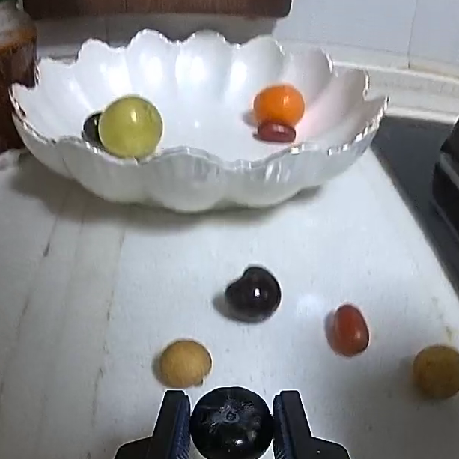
the dark cherry span across - 29 millimetres.
farther object (the dark cherry | the dark round fruit seen at (231, 427)) - The dark cherry.
camera-nearest of the green fruit seen at (129, 125) and the white scalloped bowl - The white scalloped bowl.
the red fruit seen at (347, 328) distance from lens - 224 millimetres.
d(the white scalloped bowl seen at (206, 181), the green fruit seen at (129, 125)) - 109 millimetres.
the red fruit seen at (347, 328) to the dark cherry seen at (251, 294) dist - 51 millimetres.
